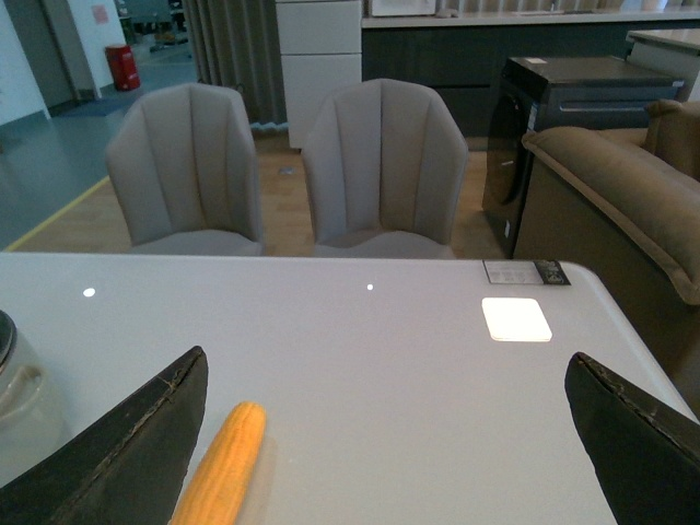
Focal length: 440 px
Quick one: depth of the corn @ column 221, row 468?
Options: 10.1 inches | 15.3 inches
15.3 inches
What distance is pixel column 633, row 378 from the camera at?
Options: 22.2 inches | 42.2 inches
22.2 inches
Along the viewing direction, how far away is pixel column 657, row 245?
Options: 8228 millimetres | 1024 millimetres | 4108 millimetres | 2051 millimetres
1024 millimetres
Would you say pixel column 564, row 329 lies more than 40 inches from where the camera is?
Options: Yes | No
No
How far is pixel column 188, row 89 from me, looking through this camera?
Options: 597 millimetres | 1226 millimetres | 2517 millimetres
1226 millimetres
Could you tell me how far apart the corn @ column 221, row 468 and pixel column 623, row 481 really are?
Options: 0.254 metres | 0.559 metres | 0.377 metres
0.377 metres
